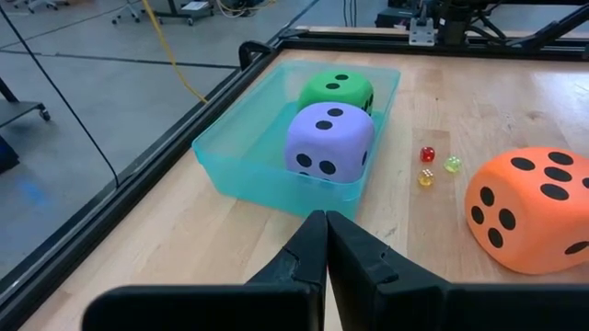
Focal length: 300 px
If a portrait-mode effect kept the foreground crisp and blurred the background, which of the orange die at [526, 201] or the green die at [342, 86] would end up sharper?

The orange die.

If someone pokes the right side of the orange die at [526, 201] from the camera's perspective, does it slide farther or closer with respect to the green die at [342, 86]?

Closer.

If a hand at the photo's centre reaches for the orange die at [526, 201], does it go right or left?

Right.

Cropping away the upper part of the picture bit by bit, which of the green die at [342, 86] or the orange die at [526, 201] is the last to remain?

The orange die.

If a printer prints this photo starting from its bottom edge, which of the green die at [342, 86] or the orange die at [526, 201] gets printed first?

The orange die.

